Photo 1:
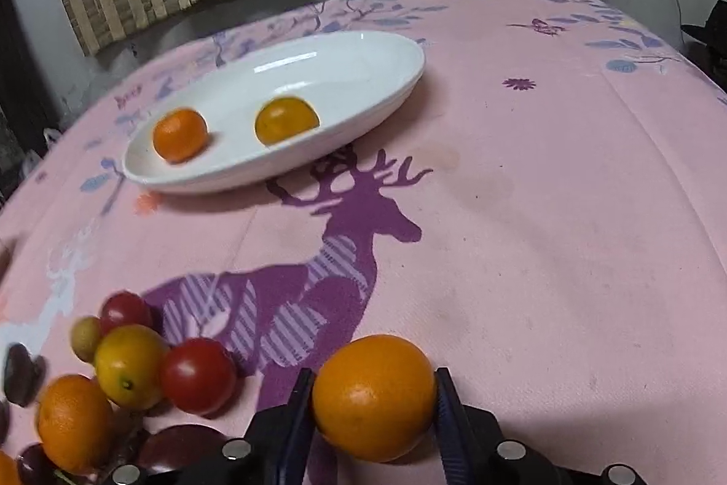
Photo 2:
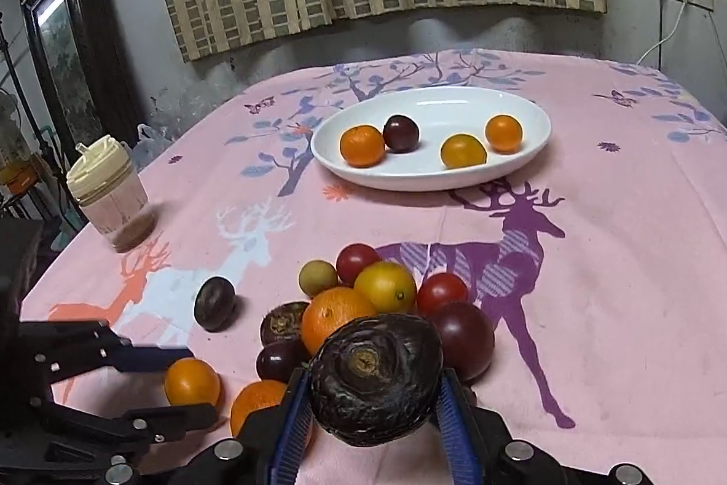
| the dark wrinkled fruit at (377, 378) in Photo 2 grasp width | 0.040 metres |
